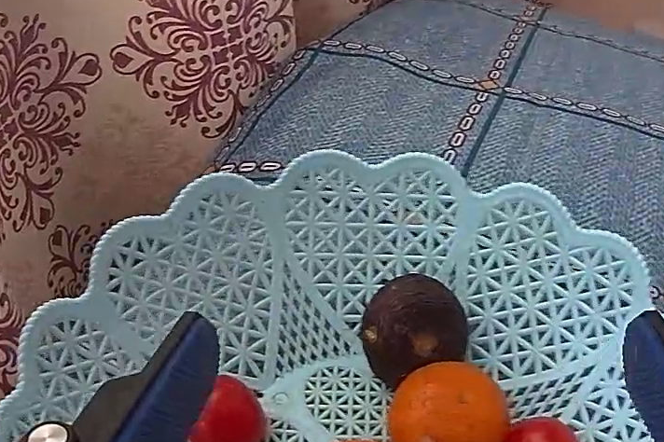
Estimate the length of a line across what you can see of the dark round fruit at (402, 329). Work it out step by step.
Physical span ~ 3.8 cm
Edge pixels: (362, 346), (462, 305)
Span in pixels = sqrt((462 - 362)**2 + (346 - 305)**2) = 108 px
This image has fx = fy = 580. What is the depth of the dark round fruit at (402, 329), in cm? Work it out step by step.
Distance = focal length * physical span / span in pixels = 580 * 3.8 / 108 = 20.4 cm
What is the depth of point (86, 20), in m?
0.29
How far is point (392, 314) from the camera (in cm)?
19.2
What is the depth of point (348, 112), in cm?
32.9
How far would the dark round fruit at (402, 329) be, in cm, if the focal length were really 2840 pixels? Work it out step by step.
Distance = focal length * physical span / span in pixels = 2840 * 3.8 / 108 = 99.9 cm
